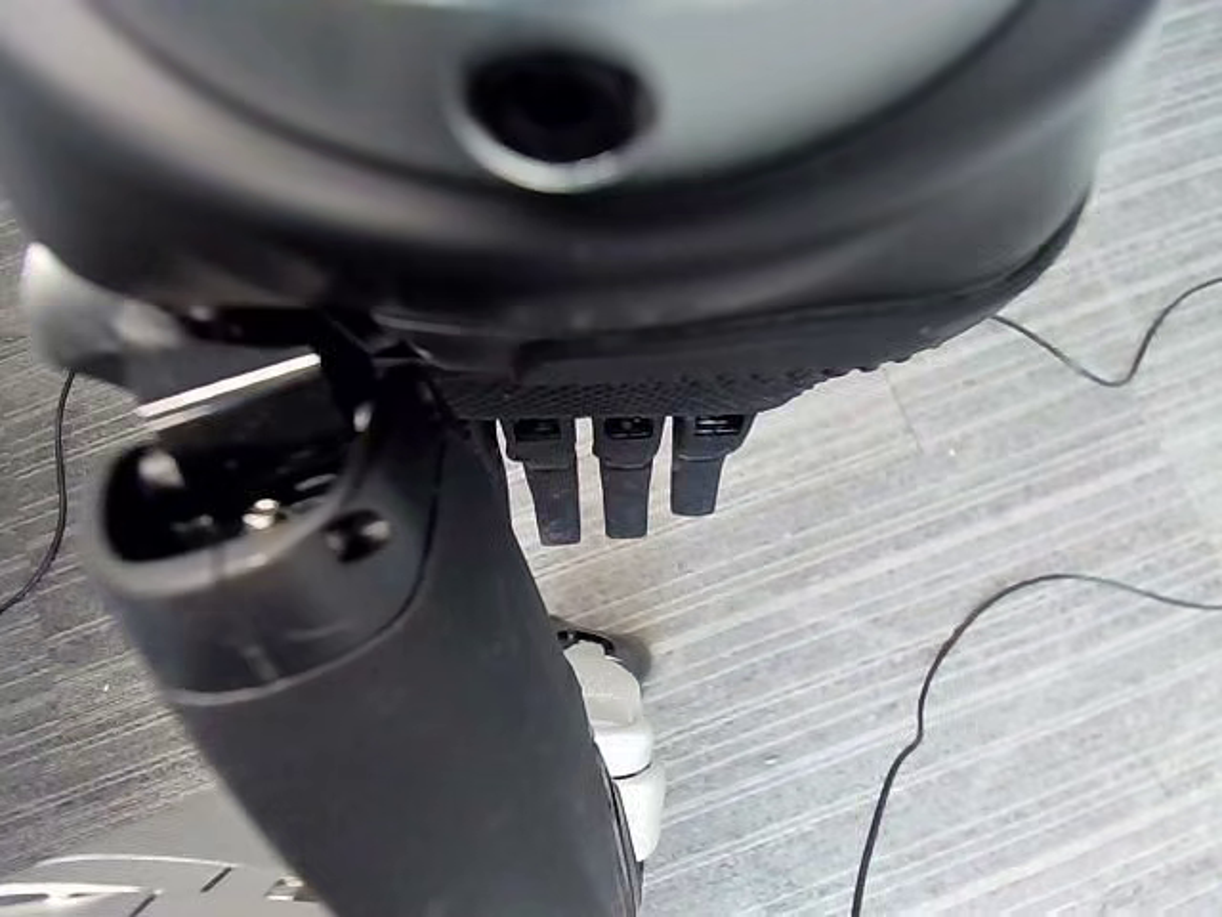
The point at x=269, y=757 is 23.7 inches above the floor.
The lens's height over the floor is 26.1 inches.
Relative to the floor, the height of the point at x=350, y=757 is 23.6 inches.
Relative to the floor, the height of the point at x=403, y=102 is 24.5 inches.
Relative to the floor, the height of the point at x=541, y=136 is 24.4 inches.
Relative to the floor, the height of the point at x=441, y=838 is 23.1 inches.
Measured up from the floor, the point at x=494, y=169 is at 24.4 inches.
